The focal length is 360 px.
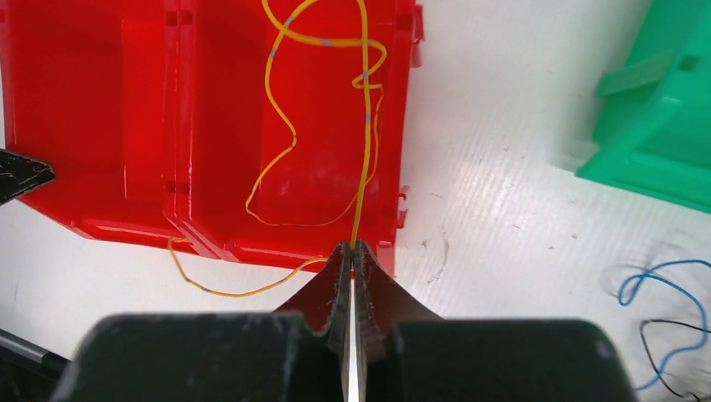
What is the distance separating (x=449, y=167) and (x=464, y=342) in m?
0.23

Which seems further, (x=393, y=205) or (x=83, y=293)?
(x=83, y=293)

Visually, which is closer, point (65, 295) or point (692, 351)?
point (692, 351)

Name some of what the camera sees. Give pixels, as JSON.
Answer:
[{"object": "orange-yellow cable", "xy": [363, 126]}]

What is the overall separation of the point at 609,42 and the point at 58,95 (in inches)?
14.08

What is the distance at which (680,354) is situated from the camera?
0.809ft

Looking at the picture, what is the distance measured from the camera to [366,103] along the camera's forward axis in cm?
24.9

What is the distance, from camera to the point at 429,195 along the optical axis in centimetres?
26.0

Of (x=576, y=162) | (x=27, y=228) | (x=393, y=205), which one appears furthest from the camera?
(x=27, y=228)

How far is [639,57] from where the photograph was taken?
0.20m

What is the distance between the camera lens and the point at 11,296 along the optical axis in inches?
13.76

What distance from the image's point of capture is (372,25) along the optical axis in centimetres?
24.3

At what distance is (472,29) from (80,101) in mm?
275

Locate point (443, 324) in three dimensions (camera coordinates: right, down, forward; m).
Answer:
(0.008, 0.011, 0.033)

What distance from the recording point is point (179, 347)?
1.24 inches

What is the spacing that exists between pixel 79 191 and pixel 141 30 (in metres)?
0.13

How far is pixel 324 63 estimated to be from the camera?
9.98 inches

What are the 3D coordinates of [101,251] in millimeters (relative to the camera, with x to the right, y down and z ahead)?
(-227, 42, 321)
